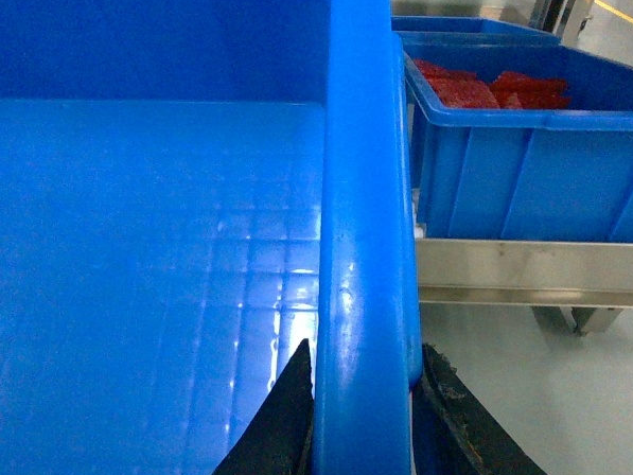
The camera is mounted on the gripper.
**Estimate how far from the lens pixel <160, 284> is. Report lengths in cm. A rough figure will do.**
That's 24 cm.

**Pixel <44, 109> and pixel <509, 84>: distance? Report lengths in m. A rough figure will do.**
About 0.75 m apart.

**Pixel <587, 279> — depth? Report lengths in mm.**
It's roughly 560 mm from the lens.

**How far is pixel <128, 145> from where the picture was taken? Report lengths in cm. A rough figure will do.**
Its depth is about 29 cm.

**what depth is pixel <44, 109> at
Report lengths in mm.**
308 mm, roughly.

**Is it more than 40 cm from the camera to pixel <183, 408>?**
No.

